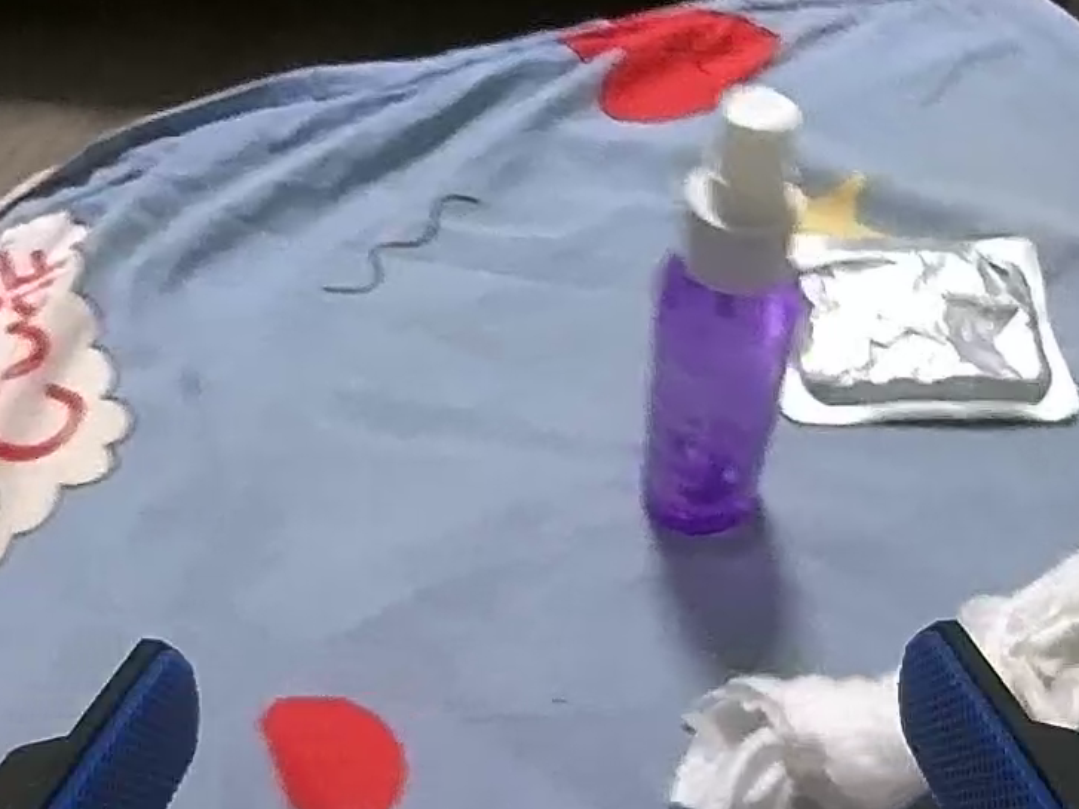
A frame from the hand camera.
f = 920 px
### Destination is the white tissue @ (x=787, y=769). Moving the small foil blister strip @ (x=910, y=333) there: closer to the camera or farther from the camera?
Closer

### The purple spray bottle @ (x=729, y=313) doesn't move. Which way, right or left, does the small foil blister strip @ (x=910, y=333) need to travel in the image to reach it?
Left

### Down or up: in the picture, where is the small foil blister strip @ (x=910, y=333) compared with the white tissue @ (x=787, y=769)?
Up

